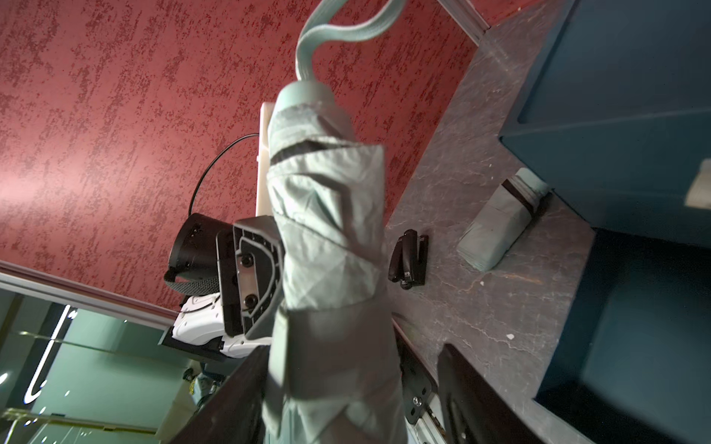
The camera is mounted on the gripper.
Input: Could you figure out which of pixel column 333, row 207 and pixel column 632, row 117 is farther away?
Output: pixel column 632, row 117
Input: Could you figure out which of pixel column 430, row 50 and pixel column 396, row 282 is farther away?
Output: pixel column 430, row 50
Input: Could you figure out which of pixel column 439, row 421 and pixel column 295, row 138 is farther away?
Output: pixel column 439, row 421
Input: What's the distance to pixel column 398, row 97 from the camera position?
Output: 27.1 inches
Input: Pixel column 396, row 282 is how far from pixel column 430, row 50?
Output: 23.2 inches
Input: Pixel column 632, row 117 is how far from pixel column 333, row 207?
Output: 5.9 inches
